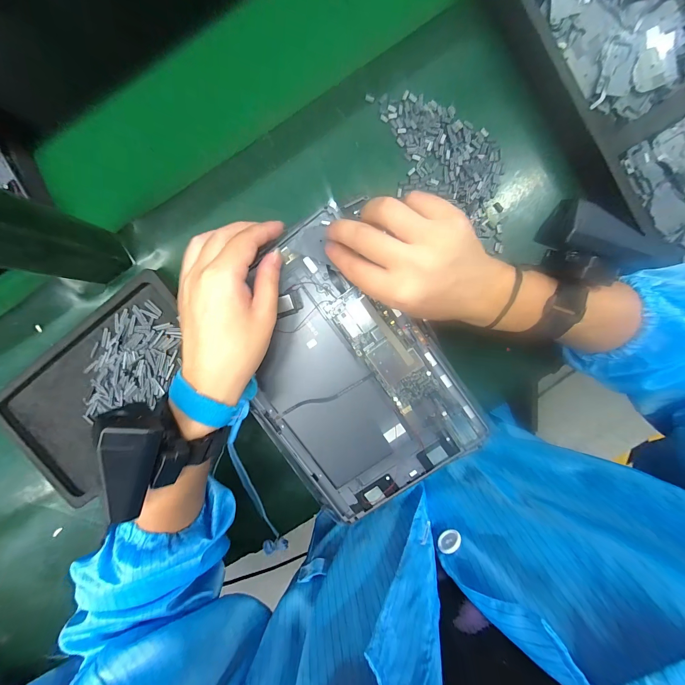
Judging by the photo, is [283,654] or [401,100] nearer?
[283,654]

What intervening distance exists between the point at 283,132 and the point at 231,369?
0.261m

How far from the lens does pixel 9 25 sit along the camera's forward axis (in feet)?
1.229

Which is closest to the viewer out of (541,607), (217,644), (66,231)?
(541,607)

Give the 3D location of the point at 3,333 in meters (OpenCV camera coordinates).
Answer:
(-0.381, -0.010, 0.335)

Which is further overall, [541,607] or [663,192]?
[663,192]

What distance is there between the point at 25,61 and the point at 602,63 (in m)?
0.669

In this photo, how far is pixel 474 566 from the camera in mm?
208

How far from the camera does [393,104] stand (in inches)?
12.22

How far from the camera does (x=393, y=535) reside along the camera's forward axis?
25.9 cm

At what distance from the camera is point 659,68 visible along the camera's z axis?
0.281 meters

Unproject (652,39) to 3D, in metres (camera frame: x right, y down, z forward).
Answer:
(0.289, -0.282, 0.276)

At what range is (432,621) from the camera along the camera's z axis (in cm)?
18.2

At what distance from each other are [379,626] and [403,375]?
17.4 centimetres

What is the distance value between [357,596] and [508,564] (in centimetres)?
11.1

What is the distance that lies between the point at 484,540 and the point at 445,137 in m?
0.374

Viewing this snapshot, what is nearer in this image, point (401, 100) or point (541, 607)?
point (541, 607)

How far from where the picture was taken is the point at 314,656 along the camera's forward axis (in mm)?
195

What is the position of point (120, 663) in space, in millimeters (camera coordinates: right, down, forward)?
(-145, 209, 193)

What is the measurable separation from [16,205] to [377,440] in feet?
1.162

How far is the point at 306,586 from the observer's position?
250 mm

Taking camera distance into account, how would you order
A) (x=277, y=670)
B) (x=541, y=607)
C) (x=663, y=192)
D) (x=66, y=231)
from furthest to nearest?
(x=663, y=192) → (x=66, y=231) → (x=277, y=670) → (x=541, y=607)

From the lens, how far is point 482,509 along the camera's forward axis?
9.56 inches
